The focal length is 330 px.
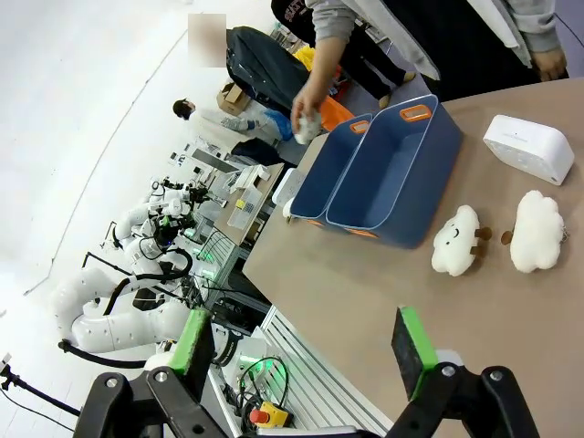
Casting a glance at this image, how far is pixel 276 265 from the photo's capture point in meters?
0.97

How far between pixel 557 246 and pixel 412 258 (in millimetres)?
265

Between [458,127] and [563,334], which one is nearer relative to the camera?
[563,334]

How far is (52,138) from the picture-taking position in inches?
157.49

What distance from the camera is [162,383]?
0.09 metres

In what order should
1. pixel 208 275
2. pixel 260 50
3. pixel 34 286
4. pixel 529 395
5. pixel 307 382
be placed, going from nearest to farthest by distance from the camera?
pixel 529 395, pixel 307 382, pixel 260 50, pixel 208 275, pixel 34 286

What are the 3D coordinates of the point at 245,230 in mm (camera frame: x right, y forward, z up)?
(-305, 2096, -32)

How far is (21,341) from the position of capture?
2.98 metres

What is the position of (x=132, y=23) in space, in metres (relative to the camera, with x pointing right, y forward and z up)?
(-2.511, 4.067, 3.174)

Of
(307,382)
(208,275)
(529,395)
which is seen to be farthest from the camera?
(208,275)

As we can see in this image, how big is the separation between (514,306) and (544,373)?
0.325ft

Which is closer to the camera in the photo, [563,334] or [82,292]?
[563,334]

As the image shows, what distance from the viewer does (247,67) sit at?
1940mm

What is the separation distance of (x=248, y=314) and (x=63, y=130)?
418.0cm

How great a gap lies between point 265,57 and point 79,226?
13.952 ft

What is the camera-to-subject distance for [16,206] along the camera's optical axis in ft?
12.77

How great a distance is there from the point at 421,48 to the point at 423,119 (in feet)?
0.56

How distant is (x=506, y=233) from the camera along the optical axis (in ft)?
1.19

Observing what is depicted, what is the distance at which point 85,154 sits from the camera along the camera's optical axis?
14.118 ft

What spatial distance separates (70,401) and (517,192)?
432.9cm

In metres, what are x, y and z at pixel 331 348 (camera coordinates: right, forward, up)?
(0.073, 0.588, -0.230)

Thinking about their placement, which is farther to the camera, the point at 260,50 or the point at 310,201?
the point at 260,50

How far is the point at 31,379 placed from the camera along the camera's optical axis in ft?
8.75
